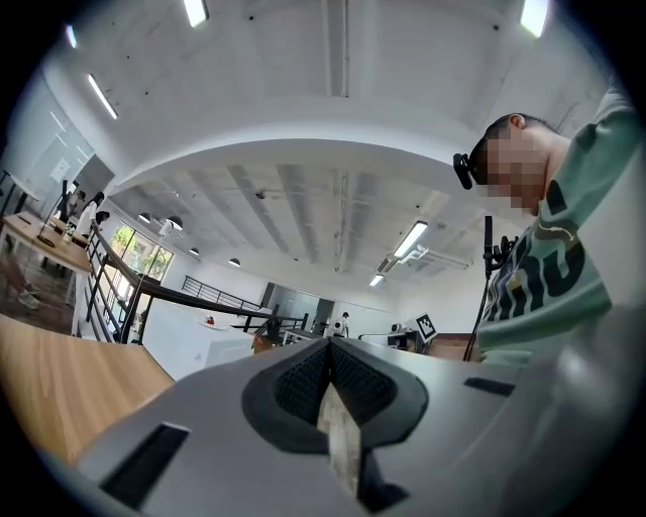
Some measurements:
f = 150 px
Of the two, the spot at pixel [236, 223] and the spot at pixel [316, 260], the one nearest the camera is the spot at pixel [236, 223].
Of the two, the spot at pixel [366, 169] and the spot at pixel [210, 160], the one nearest the camera is the spot at pixel [366, 169].
Of the two, the spot at pixel [261, 211] and the spot at pixel [394, 281], the one nearest the camera is the spot at pixel [261, 211].
As the crow flies, the spot at pixel [366, 169] to the spot at pixel [236, 223] is 5.6 m.
From the spot at pixel [433, 317] to the spot at pixel [210, 160] it is 5.1 m.
